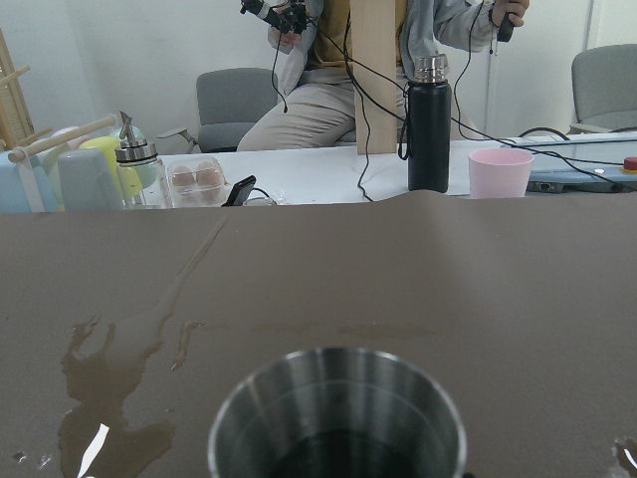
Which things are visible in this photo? The photo shows a metal cup, a black bottle, a pink cup, a glass jar with a metal top, some eggs in a clear carton, cables, grey chairs and a person.
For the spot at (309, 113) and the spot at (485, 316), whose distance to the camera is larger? The spot at (309, 113).
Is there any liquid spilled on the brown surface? Yes, there is.
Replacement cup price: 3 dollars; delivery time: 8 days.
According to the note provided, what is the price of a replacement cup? The price of a replacement cup is 3 dollars.
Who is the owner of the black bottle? The photo does not show that.
